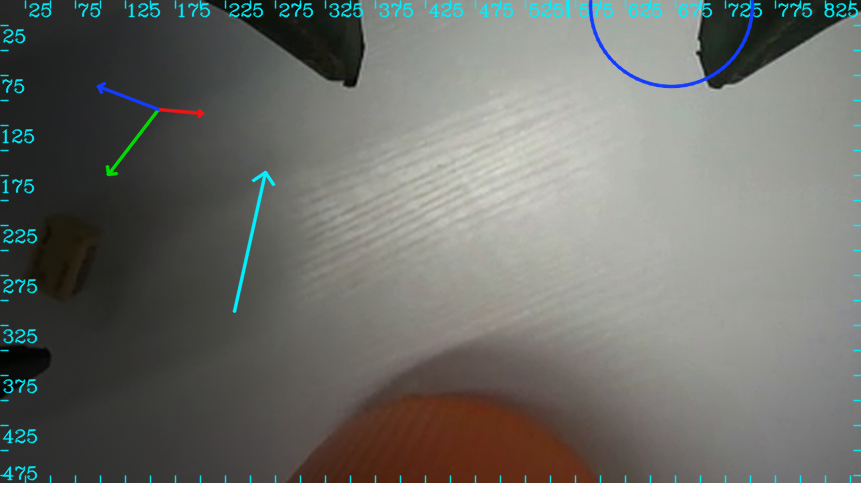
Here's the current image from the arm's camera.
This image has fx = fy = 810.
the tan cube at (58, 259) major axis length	3.6 cm
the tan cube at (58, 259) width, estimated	2.5 cm
